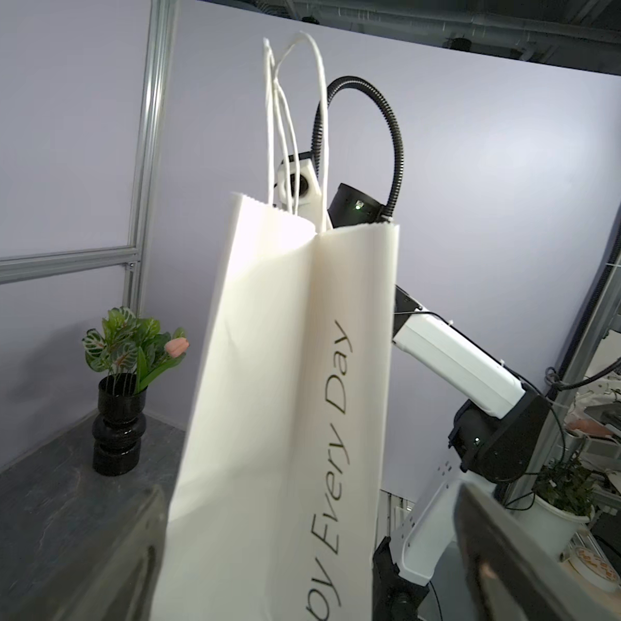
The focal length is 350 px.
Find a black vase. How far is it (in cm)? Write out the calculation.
Location: (120, 423)
Endpoints: (119, 374), (119, 474)
Size in pixels = 474 - 374 = 100 px
True size ≈ 19.6 cm
Depth = focal length · true size / size in pixels = 350 · 19.6 / 100 = 68.6 cm
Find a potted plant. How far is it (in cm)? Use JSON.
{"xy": [559, 512], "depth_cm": 74.6}
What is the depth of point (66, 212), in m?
0.70
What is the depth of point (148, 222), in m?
0.88
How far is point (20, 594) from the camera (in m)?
0.51
